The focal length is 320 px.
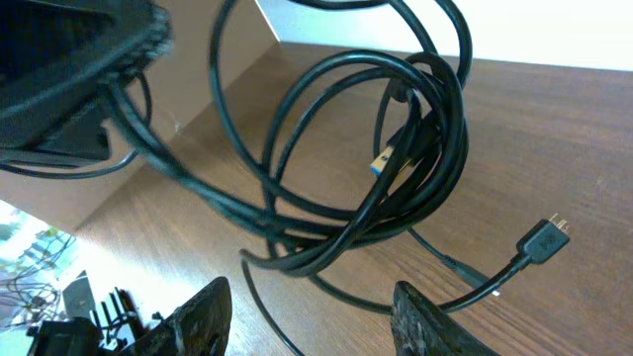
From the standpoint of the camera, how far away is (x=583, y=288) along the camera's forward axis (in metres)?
0.322

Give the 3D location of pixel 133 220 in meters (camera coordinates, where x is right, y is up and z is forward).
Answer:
(-0.424, -0.100, 0.751)

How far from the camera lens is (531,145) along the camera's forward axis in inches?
17.42

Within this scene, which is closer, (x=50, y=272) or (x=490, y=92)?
(x=490, y=92)

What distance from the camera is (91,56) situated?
118 millimetres

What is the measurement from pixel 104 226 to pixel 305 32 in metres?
0.740

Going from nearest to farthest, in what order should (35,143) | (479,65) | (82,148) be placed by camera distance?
1. (35,143)
2. (82,148)
3. (479,65)

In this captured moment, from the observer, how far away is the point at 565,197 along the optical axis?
383 millimetres

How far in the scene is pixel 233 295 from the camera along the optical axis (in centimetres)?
49.8

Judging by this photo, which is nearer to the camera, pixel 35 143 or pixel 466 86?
pixel 35 143

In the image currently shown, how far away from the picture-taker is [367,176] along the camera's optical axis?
0.534m

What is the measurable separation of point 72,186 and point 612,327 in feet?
3.383

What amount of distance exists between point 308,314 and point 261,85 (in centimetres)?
66.5

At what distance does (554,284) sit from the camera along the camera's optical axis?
0.334 meters

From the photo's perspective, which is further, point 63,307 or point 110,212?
point 63,307

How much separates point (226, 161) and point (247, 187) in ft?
0.403

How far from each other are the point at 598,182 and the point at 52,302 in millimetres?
2682

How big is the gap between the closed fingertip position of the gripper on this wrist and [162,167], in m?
0.078

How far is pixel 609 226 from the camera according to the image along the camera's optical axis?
0.345 meters

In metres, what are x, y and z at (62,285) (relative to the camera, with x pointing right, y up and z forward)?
(-1.654, -0.711, 2.096)

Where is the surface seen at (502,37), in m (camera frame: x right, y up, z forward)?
(0.320, 0.237, 0.537)

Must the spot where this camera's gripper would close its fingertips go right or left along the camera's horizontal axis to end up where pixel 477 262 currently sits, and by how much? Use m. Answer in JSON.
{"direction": "right", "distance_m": 0.194}

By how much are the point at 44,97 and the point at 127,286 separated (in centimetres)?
61.3

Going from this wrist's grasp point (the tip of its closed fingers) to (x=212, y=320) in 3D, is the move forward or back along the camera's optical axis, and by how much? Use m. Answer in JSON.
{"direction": "back", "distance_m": 0.017}

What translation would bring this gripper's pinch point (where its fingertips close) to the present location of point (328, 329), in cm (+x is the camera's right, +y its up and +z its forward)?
(1.9, -15.7, 30.9)

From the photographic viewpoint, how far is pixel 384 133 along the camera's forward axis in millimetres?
580

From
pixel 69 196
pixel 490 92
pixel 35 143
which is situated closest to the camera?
pixel 35 143
